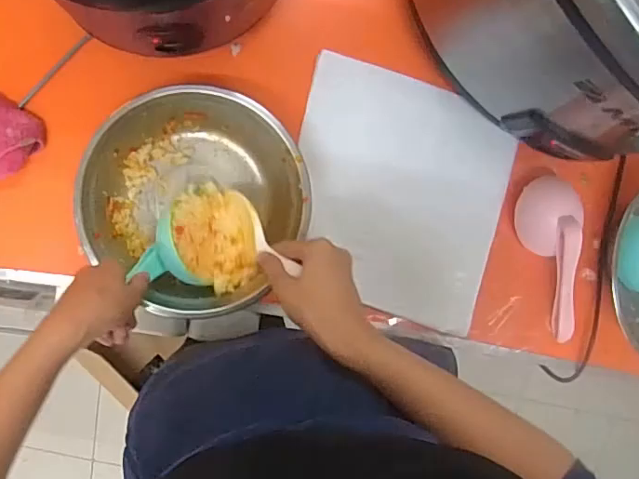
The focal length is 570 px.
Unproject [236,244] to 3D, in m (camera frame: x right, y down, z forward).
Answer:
(-0.087, 0.006, 0.596)

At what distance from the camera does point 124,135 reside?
22.57 inches

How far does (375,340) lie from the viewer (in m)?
0.438

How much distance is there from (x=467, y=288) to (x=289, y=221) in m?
0.238

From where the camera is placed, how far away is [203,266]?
577 millimetres

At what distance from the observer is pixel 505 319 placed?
68.8 centimetres

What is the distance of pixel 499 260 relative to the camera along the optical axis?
0.684 m

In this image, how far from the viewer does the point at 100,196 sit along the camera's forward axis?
0.580 meters

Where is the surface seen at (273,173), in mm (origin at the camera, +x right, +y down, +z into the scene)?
(-47, -70, 613)

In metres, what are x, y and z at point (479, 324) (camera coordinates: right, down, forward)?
(0.200, 0.094, 0.684)

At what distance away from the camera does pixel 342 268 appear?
476 mm

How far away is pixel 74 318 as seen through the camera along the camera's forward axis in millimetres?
406

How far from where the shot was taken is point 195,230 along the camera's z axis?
1.883 ft
